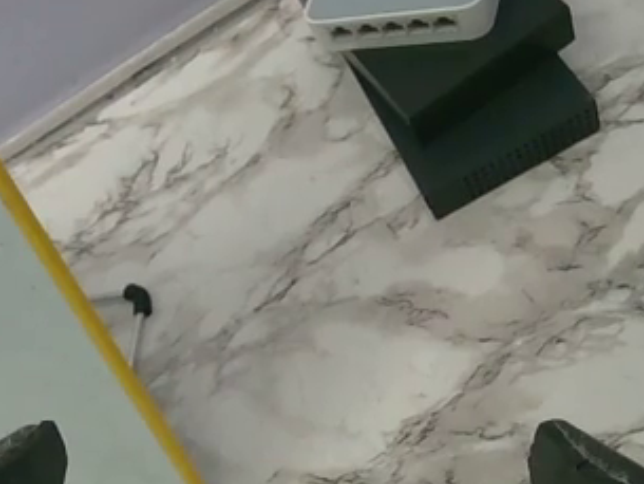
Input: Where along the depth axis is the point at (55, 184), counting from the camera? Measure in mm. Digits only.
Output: 607
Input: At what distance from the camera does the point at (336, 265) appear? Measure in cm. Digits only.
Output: 47.2
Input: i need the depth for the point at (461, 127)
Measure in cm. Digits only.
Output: 45.5
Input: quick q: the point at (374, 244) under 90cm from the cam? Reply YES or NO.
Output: YES
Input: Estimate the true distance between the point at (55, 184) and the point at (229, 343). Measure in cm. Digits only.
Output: 21.7
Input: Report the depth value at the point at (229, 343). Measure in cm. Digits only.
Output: 47.3
